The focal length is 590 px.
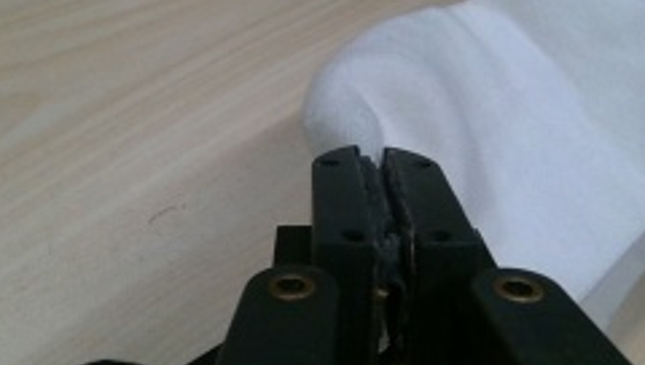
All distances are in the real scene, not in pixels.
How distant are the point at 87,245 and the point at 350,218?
11.0 centimetres

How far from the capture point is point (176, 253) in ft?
0.562

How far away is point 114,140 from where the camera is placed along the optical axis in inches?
7.36

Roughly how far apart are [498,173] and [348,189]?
60mm

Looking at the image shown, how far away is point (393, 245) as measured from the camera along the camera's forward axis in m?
0.086

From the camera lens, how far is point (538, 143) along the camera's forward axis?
0.150 m

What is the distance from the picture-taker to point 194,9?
22.4 centimetres

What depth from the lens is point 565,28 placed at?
6.55 inches

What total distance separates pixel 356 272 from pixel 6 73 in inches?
6.51

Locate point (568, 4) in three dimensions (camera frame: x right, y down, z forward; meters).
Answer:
(0.071, -0.052, 0.167)

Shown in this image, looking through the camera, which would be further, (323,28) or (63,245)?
(323,28)

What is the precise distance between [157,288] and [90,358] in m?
0.025

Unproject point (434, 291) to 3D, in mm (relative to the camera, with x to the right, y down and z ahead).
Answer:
(15, 14, 78)

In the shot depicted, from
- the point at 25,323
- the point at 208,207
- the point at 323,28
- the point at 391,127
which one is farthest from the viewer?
the point at 323,28

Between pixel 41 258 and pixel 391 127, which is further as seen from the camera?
pixel 41 258

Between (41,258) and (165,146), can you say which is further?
(165,146)

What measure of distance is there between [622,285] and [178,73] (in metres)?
0.168

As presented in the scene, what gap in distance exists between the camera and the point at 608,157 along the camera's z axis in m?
0.155

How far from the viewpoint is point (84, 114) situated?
19.0 centimetres

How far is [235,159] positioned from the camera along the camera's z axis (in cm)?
19.2

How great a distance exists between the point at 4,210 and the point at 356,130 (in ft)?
0.373

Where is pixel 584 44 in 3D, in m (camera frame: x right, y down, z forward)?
(0.075, -0.039, 0.165)

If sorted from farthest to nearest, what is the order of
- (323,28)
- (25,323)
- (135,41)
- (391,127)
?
(323,28), (135,41), (25,323), (391,127)
